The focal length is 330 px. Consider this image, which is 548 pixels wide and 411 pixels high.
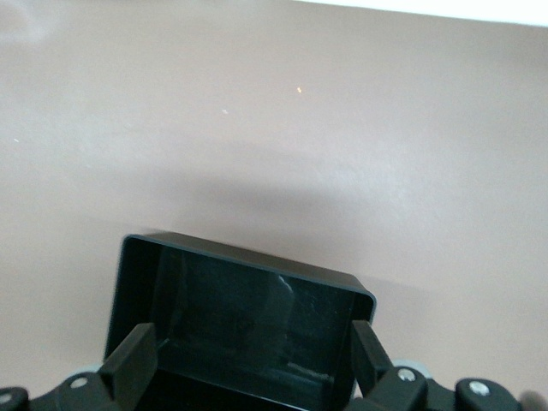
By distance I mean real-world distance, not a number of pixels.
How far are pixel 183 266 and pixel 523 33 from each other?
57.3cm

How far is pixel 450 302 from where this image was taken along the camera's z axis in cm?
46.6

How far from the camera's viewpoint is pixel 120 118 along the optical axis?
1.712 feet

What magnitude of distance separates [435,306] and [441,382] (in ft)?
0.365

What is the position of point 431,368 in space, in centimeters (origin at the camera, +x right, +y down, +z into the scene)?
(22.4, 23.4, 47.4)

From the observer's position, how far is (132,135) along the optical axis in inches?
20.49

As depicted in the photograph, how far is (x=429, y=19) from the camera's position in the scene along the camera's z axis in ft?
1.481

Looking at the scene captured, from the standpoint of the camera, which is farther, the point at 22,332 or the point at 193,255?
the point at 22,332

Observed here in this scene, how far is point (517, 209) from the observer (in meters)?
0.448

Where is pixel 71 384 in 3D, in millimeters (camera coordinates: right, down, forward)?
(-64, 55, 102)

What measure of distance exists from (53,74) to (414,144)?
0.576 meters

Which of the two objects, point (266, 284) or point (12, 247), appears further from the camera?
point (12, 247)

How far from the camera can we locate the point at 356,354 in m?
0.137

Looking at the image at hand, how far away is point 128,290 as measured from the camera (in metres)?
0.446

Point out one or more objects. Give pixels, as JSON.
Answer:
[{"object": "box wall", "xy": [257, 267]}]

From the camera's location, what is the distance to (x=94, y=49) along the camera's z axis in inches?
20.57

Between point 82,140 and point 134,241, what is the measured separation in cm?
22.0

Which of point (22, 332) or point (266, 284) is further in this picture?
point (22, 332)
